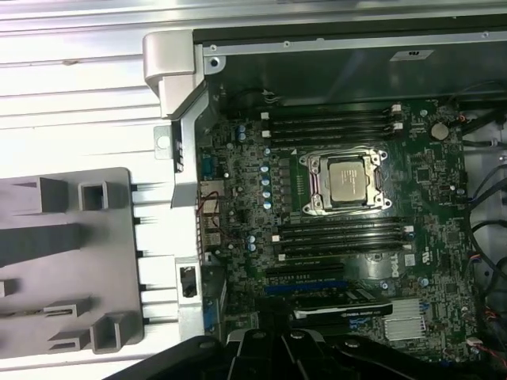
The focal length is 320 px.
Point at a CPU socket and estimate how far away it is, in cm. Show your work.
Location: (345, 178)
Edges: (310, 184), (381, 178)
Size in pixels = √((381 - 310)² + (184 - 178)²) = 71 px
True size ≈ 8.2 cm
Distance from the camera = focal length × true size / size in pixels = 320 × 8.2 / 71 = 37.0 cm
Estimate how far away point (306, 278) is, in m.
0.35
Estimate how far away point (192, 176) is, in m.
0.22
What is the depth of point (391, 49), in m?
0.22
